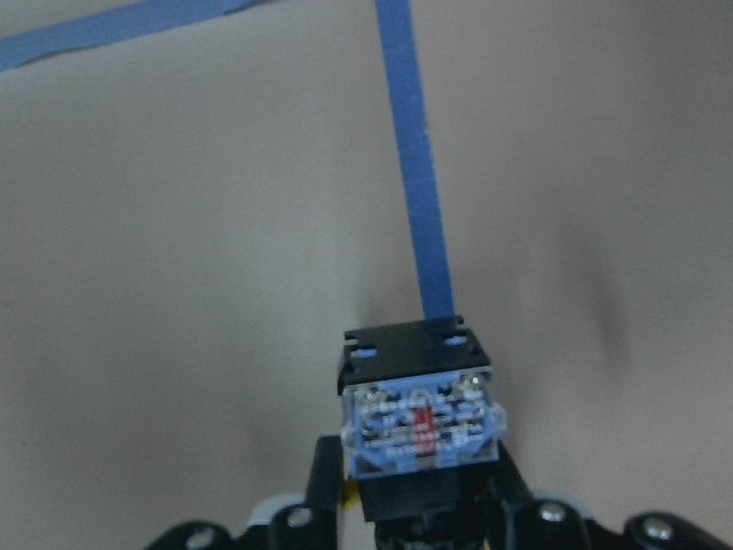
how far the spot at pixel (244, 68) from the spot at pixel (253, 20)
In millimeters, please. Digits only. 14
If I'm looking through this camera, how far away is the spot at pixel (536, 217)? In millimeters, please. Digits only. 159
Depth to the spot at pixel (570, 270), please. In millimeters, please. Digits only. 161
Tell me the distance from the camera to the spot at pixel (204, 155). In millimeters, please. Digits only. 168
